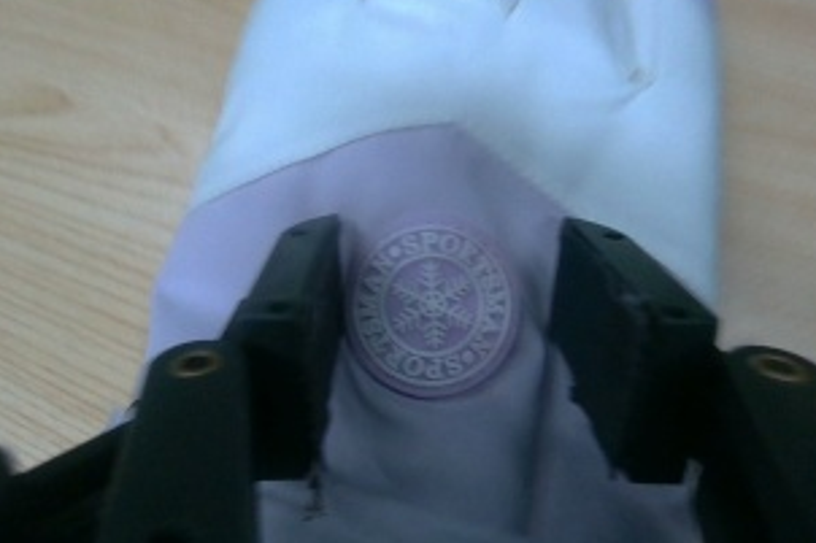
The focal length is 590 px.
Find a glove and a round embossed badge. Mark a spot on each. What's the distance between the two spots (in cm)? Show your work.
Glove: at (474, 95), depth ≈ 10.6 cm
Round embossed badge: at (433, 314), depth ≈ 9.1 cm
Difference in the image plane ≈ 3.9 cm
Depth difference = 10.6 - 9.1 = 1.5 cm
Straight-line distance = √(difference in the image plane² + depth difference²) = √(3.9² + 1.5²) = 4.2 cm
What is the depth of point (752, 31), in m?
0.162
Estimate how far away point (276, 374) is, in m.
0.069
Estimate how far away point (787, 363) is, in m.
0.067
